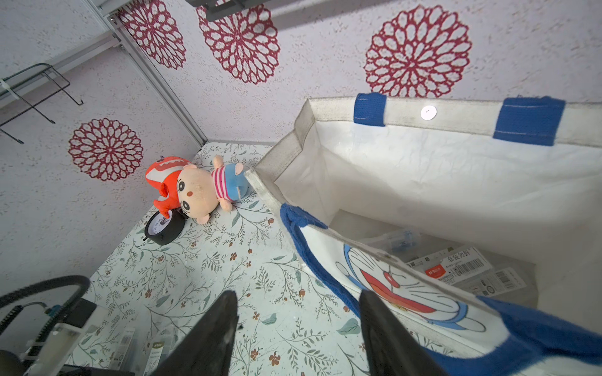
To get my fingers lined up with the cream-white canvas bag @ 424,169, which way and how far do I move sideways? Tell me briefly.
Maybe 5.8 inches to the right.
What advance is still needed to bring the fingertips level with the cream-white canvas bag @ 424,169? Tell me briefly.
6.7 inches or so.
